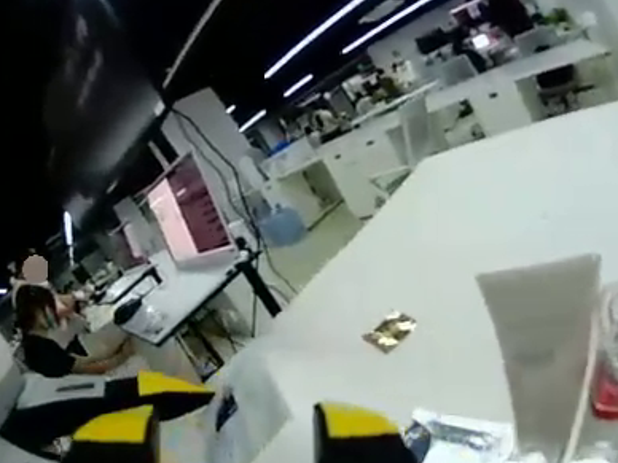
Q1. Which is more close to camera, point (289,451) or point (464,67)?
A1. Point (289,451).

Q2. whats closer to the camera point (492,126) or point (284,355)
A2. Point (284,355).

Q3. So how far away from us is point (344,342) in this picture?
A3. About 18.2 inches.

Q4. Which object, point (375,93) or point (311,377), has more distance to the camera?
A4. Point (375,93).

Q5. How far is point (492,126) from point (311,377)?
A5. About 85.0 inches.

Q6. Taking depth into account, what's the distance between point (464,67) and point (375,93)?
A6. About 77.0 inches.

